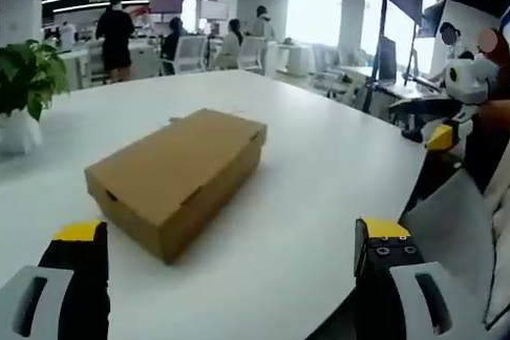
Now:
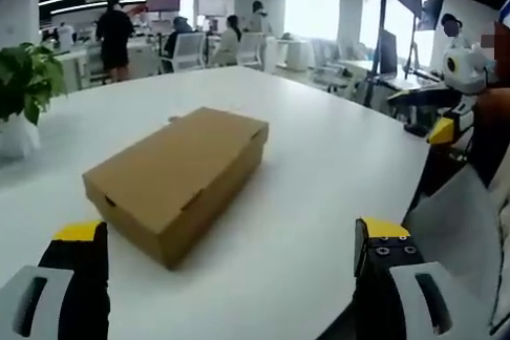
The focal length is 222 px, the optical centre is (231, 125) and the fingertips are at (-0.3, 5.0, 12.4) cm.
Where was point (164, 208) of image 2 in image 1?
[164, 202]
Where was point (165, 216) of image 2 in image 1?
[165, 210]
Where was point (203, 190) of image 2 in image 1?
[201, 187]
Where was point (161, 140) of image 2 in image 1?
[160, 139]
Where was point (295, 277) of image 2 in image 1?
[292, 276]
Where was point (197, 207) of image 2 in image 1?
[196, 204]
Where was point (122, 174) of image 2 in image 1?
[123, 170]
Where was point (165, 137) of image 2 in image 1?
[164, 137]
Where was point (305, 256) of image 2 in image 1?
[303, 256]
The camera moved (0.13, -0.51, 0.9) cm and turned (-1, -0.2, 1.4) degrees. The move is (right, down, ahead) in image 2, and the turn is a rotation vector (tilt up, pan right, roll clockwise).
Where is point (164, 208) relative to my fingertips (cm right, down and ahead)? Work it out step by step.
Match in image 1: (164, 202)
Lens distortion: small
Without the rotation = (164, 202) rotated by (1, 0.2, -1.4) degrees = (167, 199)
Disparity in y = 199 − 208 = -9 px, too small to triangulate
Depth by eye ≈ 21.9 cm
Right of the camera ≈ -7.3 cm
Down from the camera ≈ 8.9 cm
Offset = (right, down, depth) − fingertips = (-7.3, 8.9, 21.9) − (-0.3, 5.0, 12.4) = (-7.0, 3.9, 9.5) cm
Would closing now pinch that exact spot? no
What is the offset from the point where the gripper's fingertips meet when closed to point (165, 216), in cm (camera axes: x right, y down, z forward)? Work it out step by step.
Match in image 1: (165, 210)
Lens distortion: too large to triangulate
Depth by eye ≈ 20.8 cm
Right of the camera ≈ -6.9 cm
Down from the camera ≈ 9.4 cm
Offset = (right, down, depth) − fingertips = (-6.9, 9.4, 20.8) − (-0.3, 5.0, 12.4) = (-6.6, 4.4, 8.4) cm
Would closing now pinch that exact spot? no
